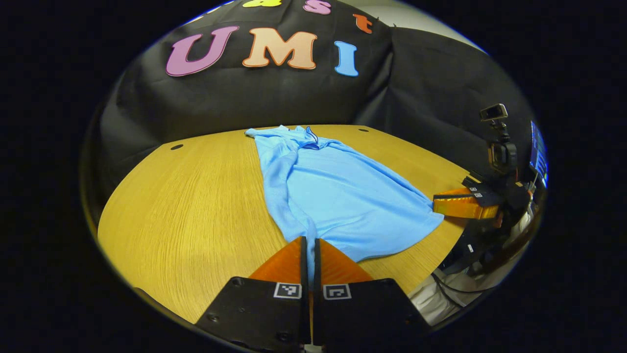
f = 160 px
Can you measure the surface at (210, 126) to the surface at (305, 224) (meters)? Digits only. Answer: 0.641
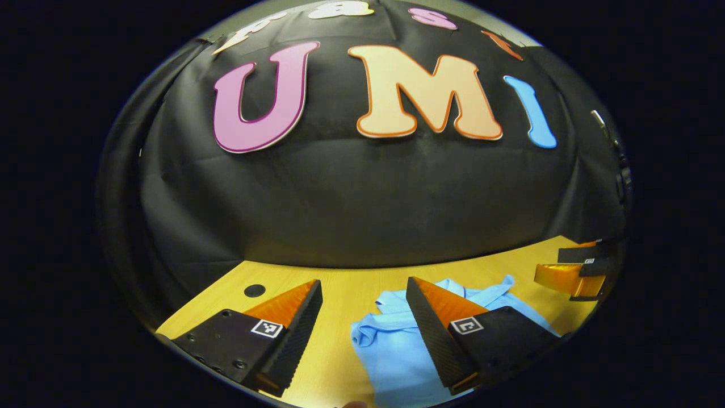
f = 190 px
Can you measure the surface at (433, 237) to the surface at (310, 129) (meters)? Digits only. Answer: 0.365
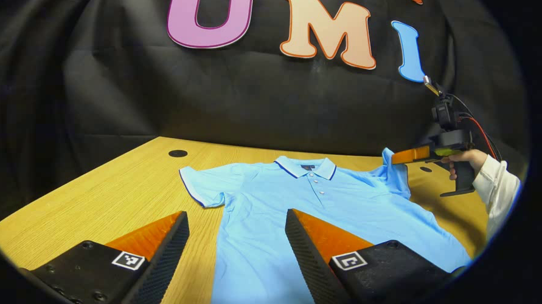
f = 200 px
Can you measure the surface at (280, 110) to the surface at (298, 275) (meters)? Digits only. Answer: 0.496
